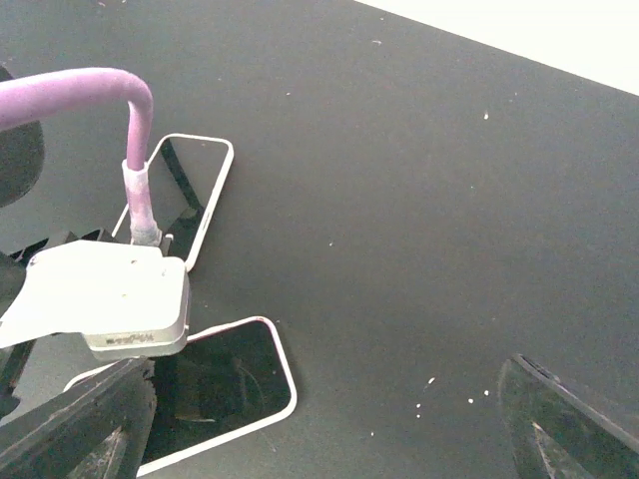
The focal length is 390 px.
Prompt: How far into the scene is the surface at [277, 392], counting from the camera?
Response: That's 11.0 inches.

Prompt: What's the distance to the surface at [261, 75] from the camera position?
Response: Estimated at 18.4 inches.

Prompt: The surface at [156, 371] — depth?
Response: 11.1 inches from the camera.

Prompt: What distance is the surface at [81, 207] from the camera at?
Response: That's 14.1 inches.

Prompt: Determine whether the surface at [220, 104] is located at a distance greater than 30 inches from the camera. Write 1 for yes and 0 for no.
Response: 0

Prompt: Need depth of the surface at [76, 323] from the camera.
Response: That's 6.4 inches.

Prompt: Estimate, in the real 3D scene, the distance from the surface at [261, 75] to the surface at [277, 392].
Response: Estimated: 14.3 inches.

